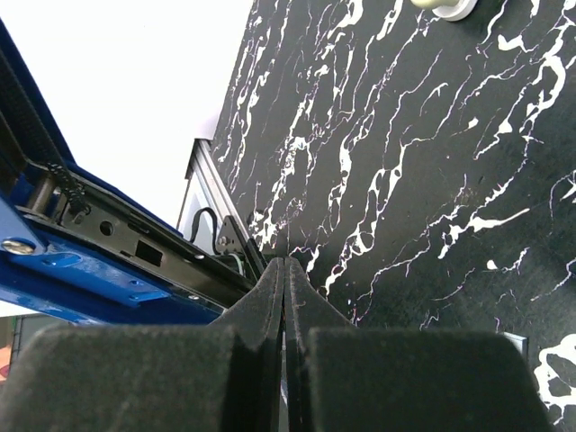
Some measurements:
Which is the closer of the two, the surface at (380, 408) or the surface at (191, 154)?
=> I'd say the surface at (380, 408).
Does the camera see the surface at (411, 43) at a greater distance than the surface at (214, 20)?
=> No
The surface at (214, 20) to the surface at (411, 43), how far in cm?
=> Somewhere around 39.0 cm.
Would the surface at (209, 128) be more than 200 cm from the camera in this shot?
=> No
